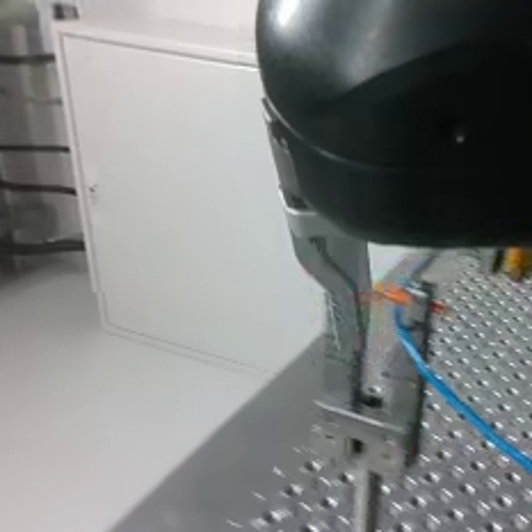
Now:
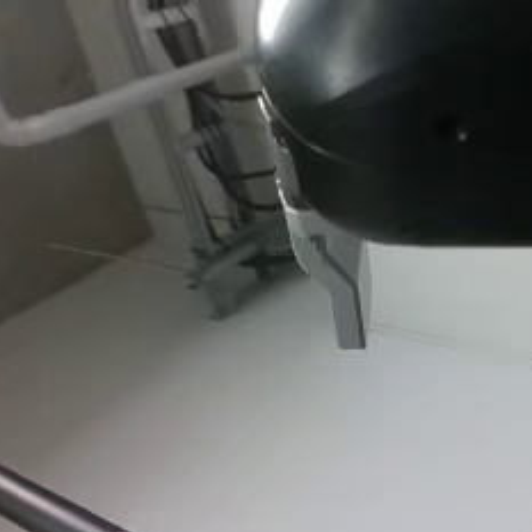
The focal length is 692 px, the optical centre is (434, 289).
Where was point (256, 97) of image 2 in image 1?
[23, 62]
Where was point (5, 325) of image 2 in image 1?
out of view
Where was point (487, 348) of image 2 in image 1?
[251, 365]
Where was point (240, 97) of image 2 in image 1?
[1, 59]
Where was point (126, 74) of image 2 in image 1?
out of view
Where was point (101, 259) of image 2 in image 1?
out of view
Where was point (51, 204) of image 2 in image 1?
out of view
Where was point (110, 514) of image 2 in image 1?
out of view
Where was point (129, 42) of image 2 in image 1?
out of view
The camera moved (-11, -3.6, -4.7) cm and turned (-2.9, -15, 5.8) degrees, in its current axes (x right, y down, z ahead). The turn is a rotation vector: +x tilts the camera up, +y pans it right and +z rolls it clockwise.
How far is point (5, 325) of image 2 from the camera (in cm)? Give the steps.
Match in image 1: out of view, so can't triangulate
Depth by eye ≈ 227.5 cm
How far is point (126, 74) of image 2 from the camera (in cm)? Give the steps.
Match in image 1: out of view, so can't triangulate
Depth by eye ≈ 247.5 cm
